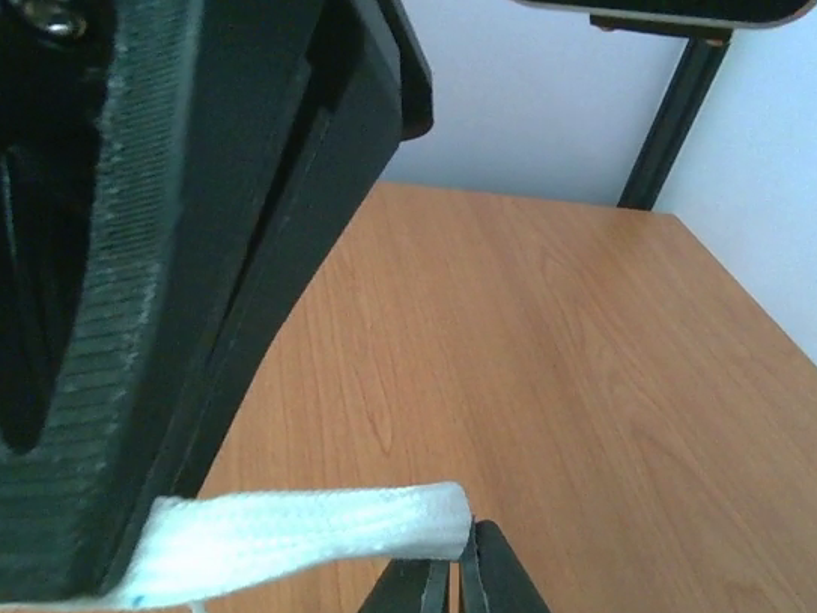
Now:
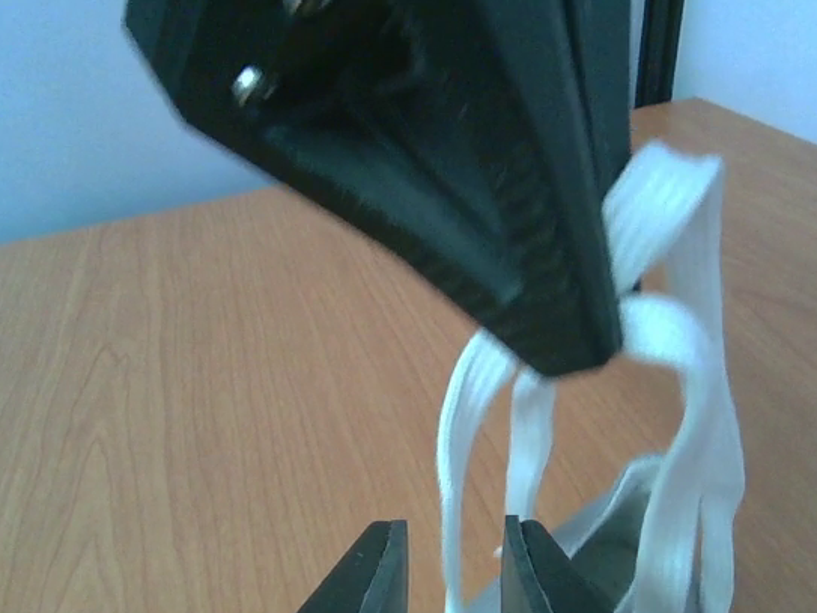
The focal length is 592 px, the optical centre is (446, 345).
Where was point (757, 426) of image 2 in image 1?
[605, 573]
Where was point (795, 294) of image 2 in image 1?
[684, 449]
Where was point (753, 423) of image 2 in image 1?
[602, 569]
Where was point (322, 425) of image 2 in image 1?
hidden
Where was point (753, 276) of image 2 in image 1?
[655, 419]
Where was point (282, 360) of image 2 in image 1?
hidden
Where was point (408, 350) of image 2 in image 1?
[321, 393]
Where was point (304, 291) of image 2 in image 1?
hidden
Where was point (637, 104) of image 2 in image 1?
[620, 203]
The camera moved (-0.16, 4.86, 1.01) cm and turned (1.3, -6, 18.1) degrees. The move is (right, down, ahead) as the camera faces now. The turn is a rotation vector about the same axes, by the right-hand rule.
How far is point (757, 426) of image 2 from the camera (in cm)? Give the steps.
In image 1: (605, 573)
Lens distortion: small
With the camera's turn undone = (605, 573) rotated by (-1.3, 6, -18.1) degrees = (744, 524)
Disparity in y = 524 - 426 = 98 px
Pixels from centre = 524 - 345 = 179 px
Depth = (focal length · move down - pixels from centre · move ahead) / disparity = (592 · 4.86 - 179 · 1.01) / 98 = (2877.12 - 180.79) / 98 = 2696.33 / 98 = 27.5 cm
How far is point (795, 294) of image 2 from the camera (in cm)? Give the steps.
In image 1: (684, 449)
Lens distortion: small
With the camera's turn undone = (684, 449) rotated by (-1.3, 6, -18.1) degrees = (784, 375)
Disparity in y = 375 - 294 = 81 px
Pixels from centre = 375 - 345 = 30 px
Depth = (focal length · move down - pixels from centre · move ahead) / disparity = (592 · 4.86 - 30 · 1.01) / 81 = (2877.12 - 30.3) / 81 = 2846.82 / 81 = 35.1 cm
